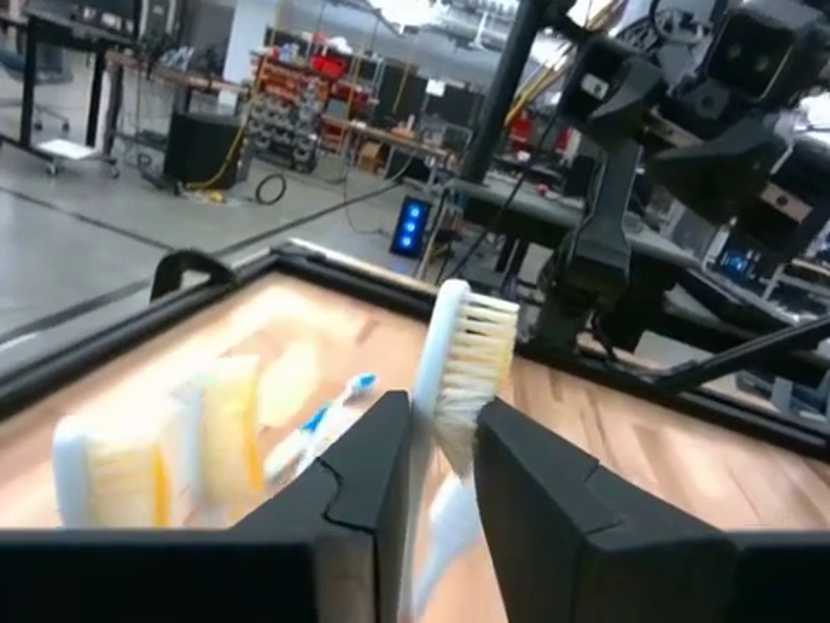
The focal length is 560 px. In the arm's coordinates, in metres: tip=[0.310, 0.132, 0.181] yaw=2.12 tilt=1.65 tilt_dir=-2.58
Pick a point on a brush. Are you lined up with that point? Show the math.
Brush: at (474, 321)
Spot straight below the gripper: (440, 414)
Offset right in the image ≈ 0.003 m
Offset up in the image ≈ 0.009 m
Image right, in the arm's axes = (cos(yaw), sin(yaw)) = (cos(2.12), sin(2.12)) = (-0.522, 0.853)
Image up, in the arm's axes = (-sin(yaw), cos(yaw)) = (-0.853, -0.522)
Move = offset right × image right + offset up × image up = 0.003 × (-0.522, 0.853) + 0.009 × (-0.853, -0.522) = (-0.009, -0.002) m
Target = tip + move = (0.310, 0.132) + (-0.009, -0.002) = (0.301, 0.130) m
Length of the move = √((-0.009)² + (-0.002)²) = 0.009 m
Lined up (within 0.02 m)? 0.009 < 0.02, so yes
